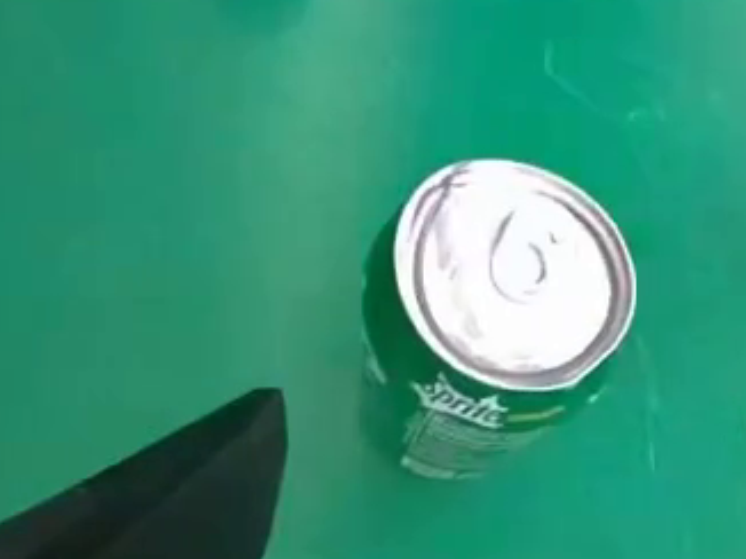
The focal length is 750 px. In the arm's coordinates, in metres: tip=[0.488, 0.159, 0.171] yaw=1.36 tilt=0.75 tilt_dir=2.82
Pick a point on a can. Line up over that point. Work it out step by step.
Can: at (506, 317)
Where the gripper would land: (448, 526)
Gap right in the picture ~ 0.003 m
Gap up in the picture ~ 0.031 m
Picture right, in the arm's axes = (cos(yaw), sin(yaw)) = (cos(1.36), sin(1.36)) = (0.209, 0.978)
Picture up, in the arm's axes = (-sin(yaw), cos(yaw)) = (-0.978, 0.209)
Move = gap right * picture right + gap up * picture up = 0.003 * (0.209, 0.978) + 0.031 * (-0.978, 0.209) = (-0.030, 0.009) m
New position = tip + move = (0.488, 0.159) + (-0.030, 0.009) = (0.458, 0.168) m
Distance to move = sqrt((-0.030)**2 + 0.009**2) = 0.031 m
Lined up before the move (within 0.02 m)? 0.031 >= 0.02, so no
